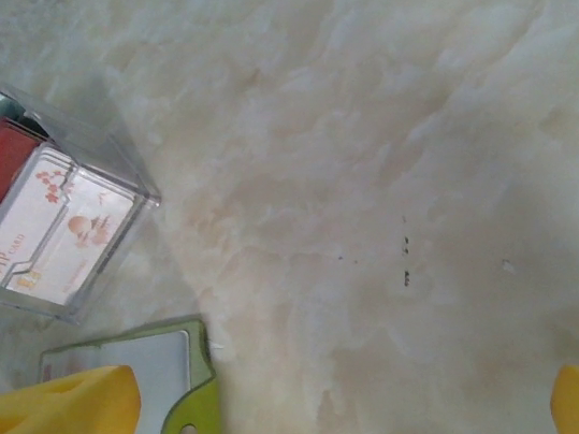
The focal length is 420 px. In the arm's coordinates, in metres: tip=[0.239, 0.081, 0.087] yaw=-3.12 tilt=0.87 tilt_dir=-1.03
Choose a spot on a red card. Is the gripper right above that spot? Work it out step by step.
Red card: pixel (17, 145)
Spot straight below the gripper: (450, 369)
Error right in the image ≈ -0.228 m
Error up in the image ≈ 0.122 m
Image right, in the arm's axes = (cos(yaw), sin(yaw)) = (cos(-3.12), sin(-3.12)) = (-1.000, -0.022)
Image up, in the arm's axes = (-sin(yaw), cos(yaw)) = (0.022, -1.000)
Move = error right · image right + error up · image up = -0.228 · (-1.000, -0.022) + 0.122 · (0.022, -1.000) = (0.231, -0.117) m
New position = tip + move = (0.239, 0.081) + (0.231, -0.117) = (0.470, -0.036) m
Distance to move = √(0.231² + (-0.117)²) = 0.259 m
Lined up (within 0.02 m)? 0.259 ≥ 0.02, so no
